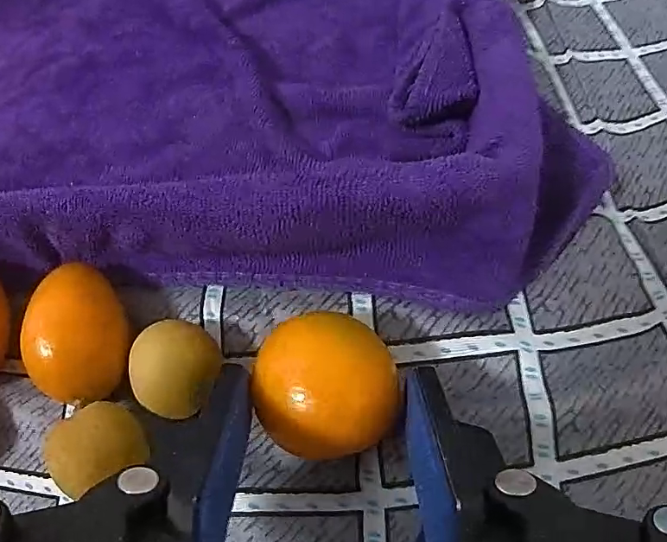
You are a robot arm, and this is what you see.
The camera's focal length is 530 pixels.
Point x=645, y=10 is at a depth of 19 centimeters.
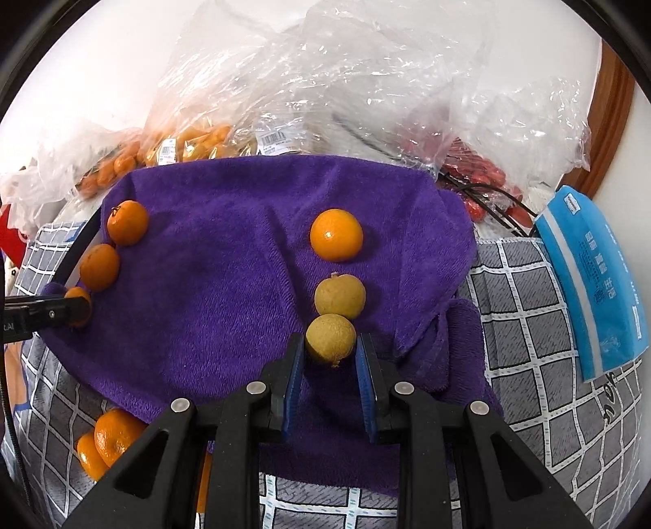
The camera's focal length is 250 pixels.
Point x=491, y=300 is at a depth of 15 centimeters.
